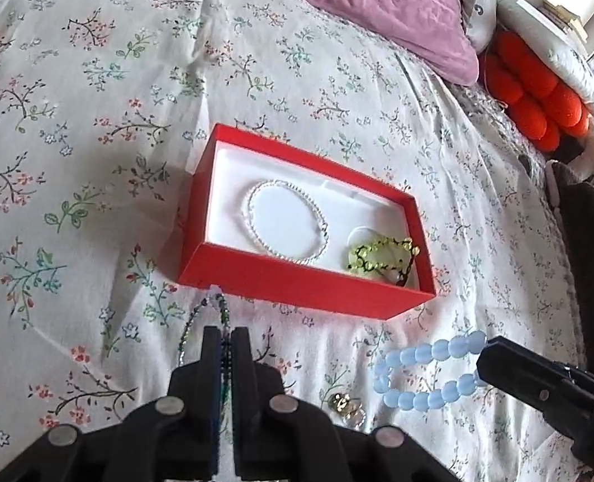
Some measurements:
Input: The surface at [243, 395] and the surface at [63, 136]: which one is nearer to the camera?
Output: the surface at [243, 395]
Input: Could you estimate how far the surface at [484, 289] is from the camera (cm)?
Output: 38.1 cm
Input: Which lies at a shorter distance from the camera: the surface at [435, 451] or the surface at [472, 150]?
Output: the surface at [435, 451]
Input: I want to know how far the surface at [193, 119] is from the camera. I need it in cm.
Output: 26.2 cm
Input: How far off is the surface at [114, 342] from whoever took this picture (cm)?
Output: 16.5 cm
